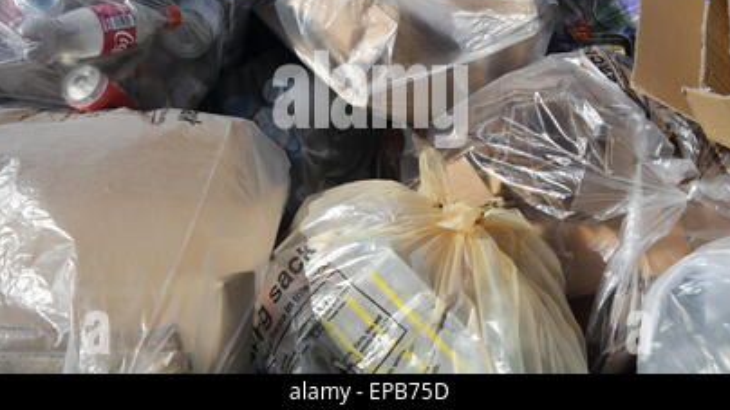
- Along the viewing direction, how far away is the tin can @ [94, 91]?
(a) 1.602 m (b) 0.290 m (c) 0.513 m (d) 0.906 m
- a
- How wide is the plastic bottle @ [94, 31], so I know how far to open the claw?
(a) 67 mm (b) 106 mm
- a
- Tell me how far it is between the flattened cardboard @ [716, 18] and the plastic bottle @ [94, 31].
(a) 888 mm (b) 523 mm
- a
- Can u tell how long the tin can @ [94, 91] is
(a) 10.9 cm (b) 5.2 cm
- a
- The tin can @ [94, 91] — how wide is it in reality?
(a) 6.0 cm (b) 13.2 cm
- a
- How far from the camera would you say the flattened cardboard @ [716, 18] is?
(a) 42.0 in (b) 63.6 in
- b
